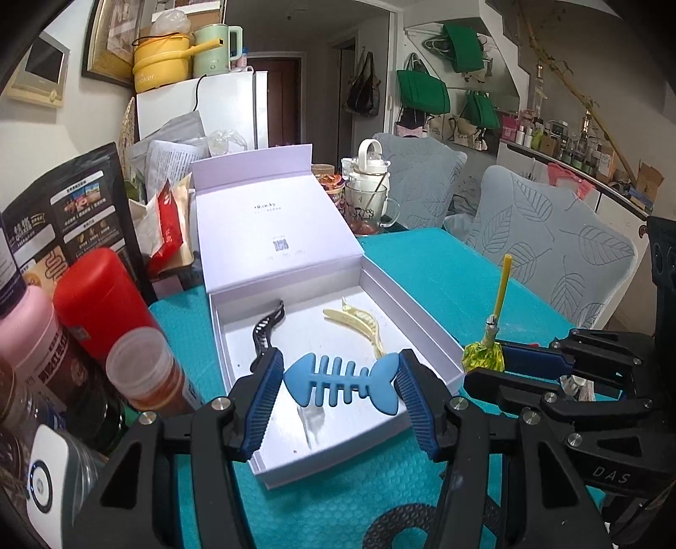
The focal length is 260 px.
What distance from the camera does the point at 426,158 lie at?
771 mm

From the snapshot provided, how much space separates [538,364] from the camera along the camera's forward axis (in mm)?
111

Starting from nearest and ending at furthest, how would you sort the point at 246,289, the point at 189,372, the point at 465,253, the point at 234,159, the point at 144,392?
the point at 144,392, the point at 189,372, the point at 246,289, the point at 234,159, the point at 465,253

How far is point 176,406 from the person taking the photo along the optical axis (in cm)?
15.7

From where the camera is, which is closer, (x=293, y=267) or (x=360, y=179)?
(x=293, y=267)

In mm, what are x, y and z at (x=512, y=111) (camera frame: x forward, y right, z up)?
(1614, 1676, 1658)

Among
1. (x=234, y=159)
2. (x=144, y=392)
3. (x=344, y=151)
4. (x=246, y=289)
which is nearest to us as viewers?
(x=144, y=392)

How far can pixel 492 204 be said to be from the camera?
534 mm

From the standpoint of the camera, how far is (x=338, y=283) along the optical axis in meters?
0.38

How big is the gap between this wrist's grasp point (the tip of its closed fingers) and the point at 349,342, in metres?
0.18

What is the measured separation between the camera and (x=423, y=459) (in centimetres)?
19.6

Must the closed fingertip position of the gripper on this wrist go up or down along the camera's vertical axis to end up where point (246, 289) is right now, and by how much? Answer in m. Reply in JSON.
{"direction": "up", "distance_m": 0.030}

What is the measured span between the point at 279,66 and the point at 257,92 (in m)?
3.11

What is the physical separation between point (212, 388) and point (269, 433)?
85 millimetres

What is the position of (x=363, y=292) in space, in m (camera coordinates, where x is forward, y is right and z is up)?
(0.386, 0.040, -0.011)

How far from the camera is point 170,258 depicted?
0.32 metres

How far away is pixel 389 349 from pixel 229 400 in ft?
0.82

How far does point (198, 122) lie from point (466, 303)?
633mm

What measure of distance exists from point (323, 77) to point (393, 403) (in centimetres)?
364.2

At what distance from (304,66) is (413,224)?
3511 mm

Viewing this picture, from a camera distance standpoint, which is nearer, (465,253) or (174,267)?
(174,267)

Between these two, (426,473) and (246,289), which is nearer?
(426,473)

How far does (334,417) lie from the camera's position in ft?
0.77

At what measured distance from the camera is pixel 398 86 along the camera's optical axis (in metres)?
1.46

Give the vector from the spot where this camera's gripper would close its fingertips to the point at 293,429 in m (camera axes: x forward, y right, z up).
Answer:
(0.090, -0.041, -0.104)

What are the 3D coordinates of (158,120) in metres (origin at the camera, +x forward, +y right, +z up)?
(0.617, -0.634, 0.586)

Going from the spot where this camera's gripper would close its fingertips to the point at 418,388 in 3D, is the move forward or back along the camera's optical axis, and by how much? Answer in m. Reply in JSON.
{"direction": "back", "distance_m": 0.044}
